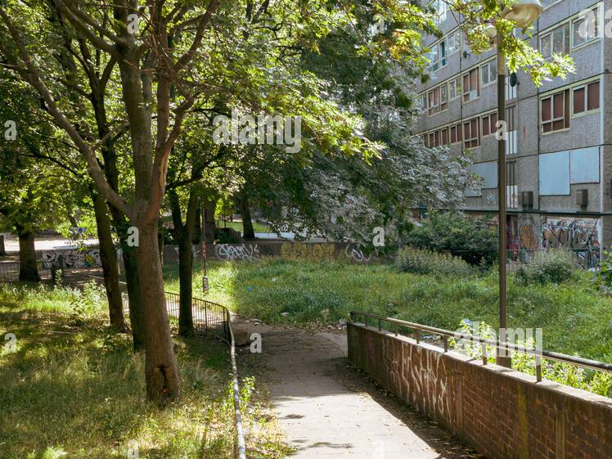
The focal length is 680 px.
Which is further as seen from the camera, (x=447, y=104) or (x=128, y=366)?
(x=447, y=104)

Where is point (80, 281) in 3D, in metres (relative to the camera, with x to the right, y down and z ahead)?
(-9.81, 2.27, 29.40)

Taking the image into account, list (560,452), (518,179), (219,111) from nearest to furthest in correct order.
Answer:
(560,452) < (219,111) < (518,179)

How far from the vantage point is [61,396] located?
9.90 m

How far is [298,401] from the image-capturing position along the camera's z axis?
12977 mm

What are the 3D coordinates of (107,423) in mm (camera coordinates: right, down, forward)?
(-2532, 2454, 8779)

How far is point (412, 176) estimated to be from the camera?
57.8 feet

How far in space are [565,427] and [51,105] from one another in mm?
7717

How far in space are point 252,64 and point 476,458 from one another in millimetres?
6161

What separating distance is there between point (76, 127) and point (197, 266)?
22.7 meters

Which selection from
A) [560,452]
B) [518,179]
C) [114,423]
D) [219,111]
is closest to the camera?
[560,452]

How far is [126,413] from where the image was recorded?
920 cm

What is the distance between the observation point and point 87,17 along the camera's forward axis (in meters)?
9.58

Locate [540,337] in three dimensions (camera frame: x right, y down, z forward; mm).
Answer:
(3727, 1699, 11440)

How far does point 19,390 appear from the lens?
1016 cm

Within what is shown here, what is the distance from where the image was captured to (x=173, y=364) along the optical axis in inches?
411

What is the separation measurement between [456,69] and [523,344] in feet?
118

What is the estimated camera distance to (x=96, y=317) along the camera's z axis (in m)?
19.6

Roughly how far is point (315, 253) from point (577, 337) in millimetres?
24302

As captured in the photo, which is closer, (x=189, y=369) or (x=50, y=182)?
(x=189, y=369)

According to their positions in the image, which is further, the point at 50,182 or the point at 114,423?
the point at 50,182

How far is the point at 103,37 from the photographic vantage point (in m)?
12.5

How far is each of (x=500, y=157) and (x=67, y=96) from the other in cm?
895
